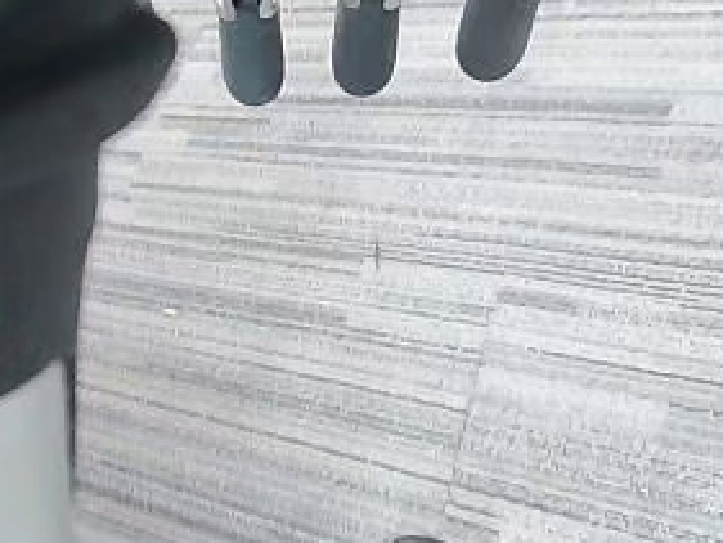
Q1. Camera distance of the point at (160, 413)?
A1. The camera is 75.5 cm from the point at (160, 413).

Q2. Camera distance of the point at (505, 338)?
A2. The camera is 71.5 cm from the point at (505, 338).

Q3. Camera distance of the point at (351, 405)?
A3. The camera is 71.5 cm from the point at (351, 405).

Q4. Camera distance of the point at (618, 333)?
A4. The camera is 69.5 cm from the point at (618, 333).

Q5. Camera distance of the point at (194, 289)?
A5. The camera is 81.5 cm from the point at (194, 289).

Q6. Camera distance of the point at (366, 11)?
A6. The camera is 18.3 cm from the point at (366, 11).

